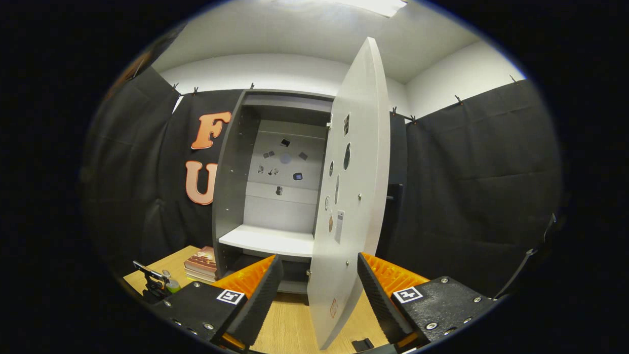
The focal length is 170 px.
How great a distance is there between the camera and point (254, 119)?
0.663m

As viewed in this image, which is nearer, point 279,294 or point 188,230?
point 279,294

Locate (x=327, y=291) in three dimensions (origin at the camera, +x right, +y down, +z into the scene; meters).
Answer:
(0.023, 0.232, 0.220)

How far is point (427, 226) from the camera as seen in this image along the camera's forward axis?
85.9cm

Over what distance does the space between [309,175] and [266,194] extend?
0.231 meters

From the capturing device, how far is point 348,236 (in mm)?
190

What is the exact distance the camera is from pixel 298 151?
78.7 centimetres

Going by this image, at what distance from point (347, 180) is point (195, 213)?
43.06 inches

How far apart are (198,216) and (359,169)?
3.645 feet

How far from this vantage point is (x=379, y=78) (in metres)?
0.159

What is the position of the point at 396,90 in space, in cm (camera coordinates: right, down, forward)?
(106.9, -130.9, 166.3)

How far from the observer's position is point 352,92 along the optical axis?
26.3 cm

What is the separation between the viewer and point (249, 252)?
66.4 cm

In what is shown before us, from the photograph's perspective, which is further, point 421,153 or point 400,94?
point 400,94

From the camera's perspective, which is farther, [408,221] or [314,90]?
[314,90]

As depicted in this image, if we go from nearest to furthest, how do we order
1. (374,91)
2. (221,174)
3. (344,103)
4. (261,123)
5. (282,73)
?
(374,91), (344,103), (221,174), (261,123), (282,73)

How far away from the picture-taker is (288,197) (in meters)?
0.761

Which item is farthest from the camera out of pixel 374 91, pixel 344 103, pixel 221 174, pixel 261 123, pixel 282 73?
pixel 282 73

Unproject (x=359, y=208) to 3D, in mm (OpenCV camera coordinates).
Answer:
(50, 40, 173)

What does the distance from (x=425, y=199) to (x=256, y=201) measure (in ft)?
3.538

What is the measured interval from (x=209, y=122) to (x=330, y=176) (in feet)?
3.282

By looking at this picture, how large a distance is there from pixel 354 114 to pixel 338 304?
0.329 m

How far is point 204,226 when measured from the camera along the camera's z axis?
33.88 inches
